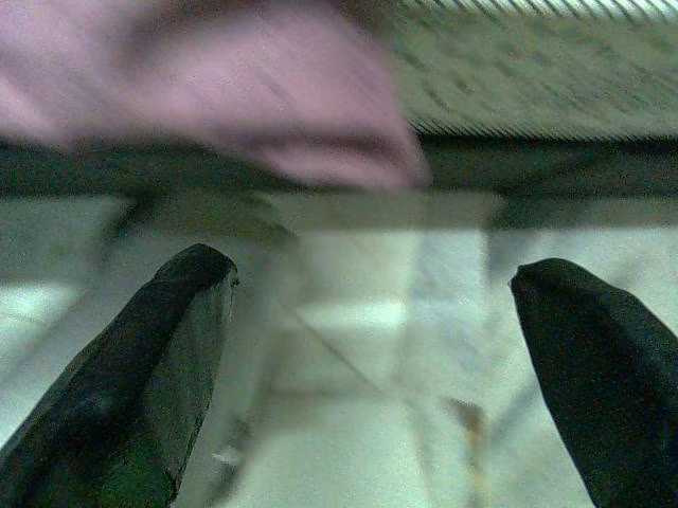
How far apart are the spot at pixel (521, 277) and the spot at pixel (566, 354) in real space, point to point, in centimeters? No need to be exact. 3 cm.
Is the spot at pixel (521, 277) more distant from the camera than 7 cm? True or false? True.
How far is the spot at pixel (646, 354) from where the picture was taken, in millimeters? 62 mm.
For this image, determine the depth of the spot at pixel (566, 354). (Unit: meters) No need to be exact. 0.08 m.
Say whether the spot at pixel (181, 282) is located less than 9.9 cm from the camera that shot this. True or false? True.
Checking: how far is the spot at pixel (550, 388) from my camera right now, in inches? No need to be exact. 3 in.
